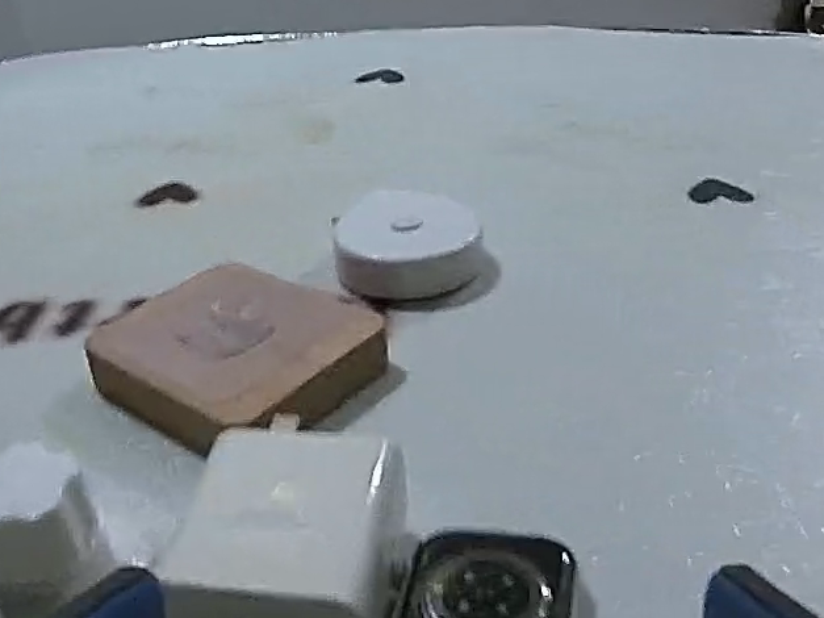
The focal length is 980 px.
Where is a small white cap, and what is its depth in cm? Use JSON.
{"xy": [26, 514], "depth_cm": 18.3}
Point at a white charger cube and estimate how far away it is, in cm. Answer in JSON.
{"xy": [285, 554], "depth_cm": 18.4}
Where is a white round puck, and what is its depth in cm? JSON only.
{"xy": [410, 247], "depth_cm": 31.6}
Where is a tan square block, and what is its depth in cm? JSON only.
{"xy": [241, 350], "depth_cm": 26.9}
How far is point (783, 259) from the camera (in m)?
0.33
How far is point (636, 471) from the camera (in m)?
0.24
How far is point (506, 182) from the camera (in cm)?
39.5
